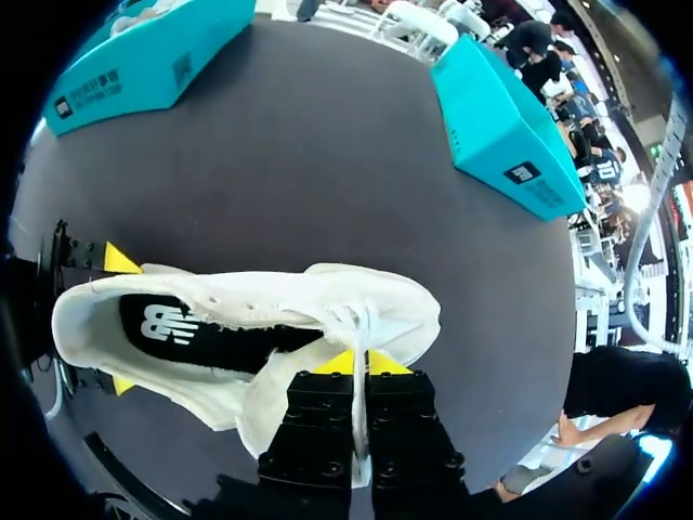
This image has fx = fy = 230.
Q: how far the insole at pixel (179,324) from the spot at pixel (295,95)
(in inches)
A: 11.0
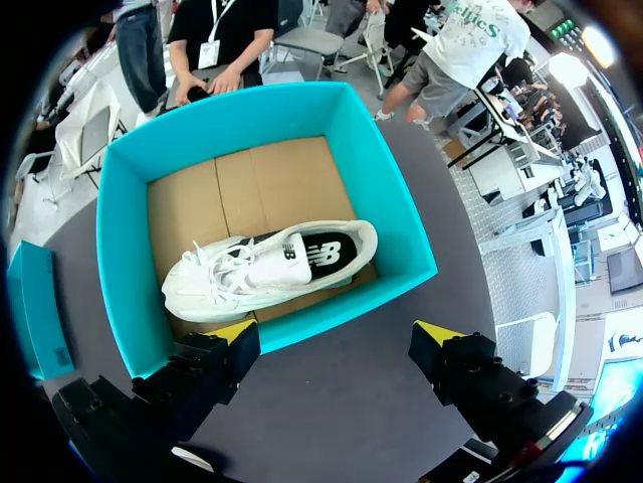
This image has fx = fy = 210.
Q: how far the white shoe at pixel (266,266) from the spot at pixel (237,231)
(in inches)
A: 4.9
